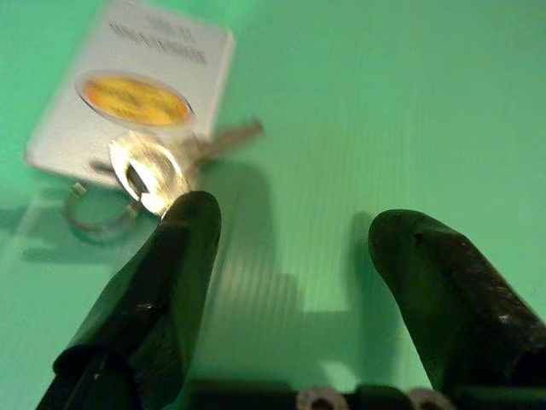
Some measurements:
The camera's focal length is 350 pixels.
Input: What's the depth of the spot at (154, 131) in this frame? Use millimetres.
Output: roughly 113 mm
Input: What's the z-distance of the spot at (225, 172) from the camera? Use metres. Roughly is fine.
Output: roughly 0.12 m
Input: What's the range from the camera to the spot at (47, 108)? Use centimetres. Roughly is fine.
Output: roughly 12 cm
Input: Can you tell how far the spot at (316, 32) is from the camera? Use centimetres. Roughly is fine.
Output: roughly 16 cm
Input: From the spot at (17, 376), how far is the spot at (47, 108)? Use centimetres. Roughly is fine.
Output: roughly 8 cm
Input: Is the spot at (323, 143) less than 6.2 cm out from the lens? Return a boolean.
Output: false
